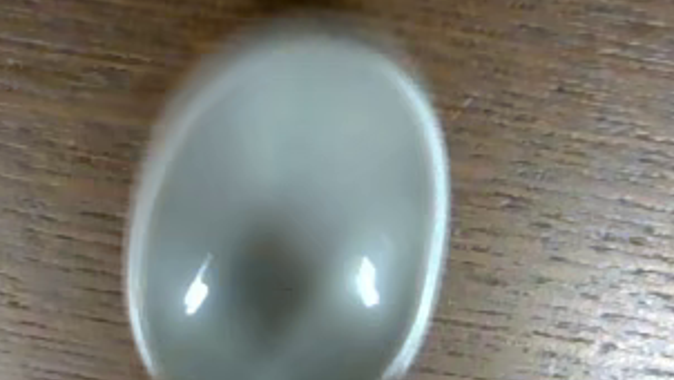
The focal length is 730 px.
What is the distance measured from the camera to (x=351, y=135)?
7.2 centimetres

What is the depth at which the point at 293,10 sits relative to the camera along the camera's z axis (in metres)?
0.073

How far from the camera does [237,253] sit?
75 mm

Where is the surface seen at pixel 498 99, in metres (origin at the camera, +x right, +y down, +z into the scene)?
(0.017, -0.010, 0.078)

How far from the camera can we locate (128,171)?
0.081 metres

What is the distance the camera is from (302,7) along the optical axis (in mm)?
73

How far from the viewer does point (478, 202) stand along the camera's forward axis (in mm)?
84

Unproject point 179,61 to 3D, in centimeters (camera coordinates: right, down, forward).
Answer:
(-1.7, -1.4, 7.5)

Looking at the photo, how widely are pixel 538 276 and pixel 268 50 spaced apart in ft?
0.141

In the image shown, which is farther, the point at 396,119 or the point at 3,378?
the point at 3,378

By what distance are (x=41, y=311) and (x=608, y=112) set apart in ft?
0.235

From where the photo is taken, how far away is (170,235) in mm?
76

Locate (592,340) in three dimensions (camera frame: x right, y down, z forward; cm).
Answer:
(3.2, 1.9, 9.4)

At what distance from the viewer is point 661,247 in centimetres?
8.8

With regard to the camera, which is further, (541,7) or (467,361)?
(467,361)

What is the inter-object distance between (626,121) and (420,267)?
2.7 centimetres

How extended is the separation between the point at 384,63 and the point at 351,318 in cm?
2.8

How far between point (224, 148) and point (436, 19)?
0.025 m

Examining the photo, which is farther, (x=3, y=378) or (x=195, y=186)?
(x=3, y=378)

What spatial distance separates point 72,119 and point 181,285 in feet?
0.072

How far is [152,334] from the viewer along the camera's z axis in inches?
3.16
